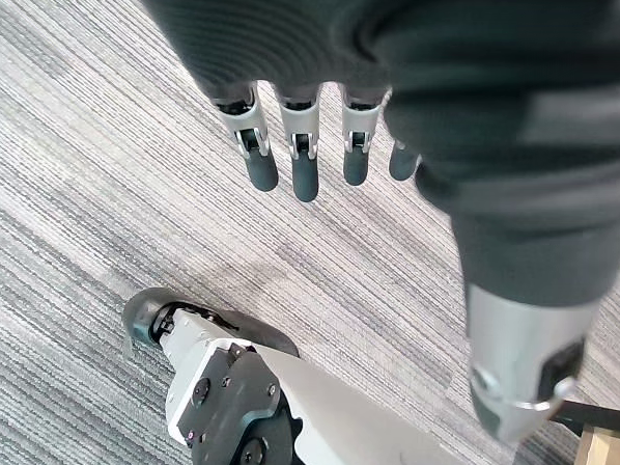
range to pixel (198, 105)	0.429 meters
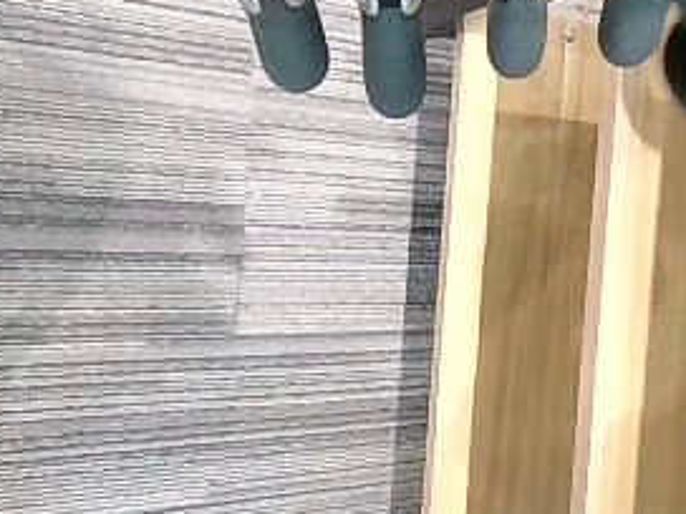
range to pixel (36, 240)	0.536 meters
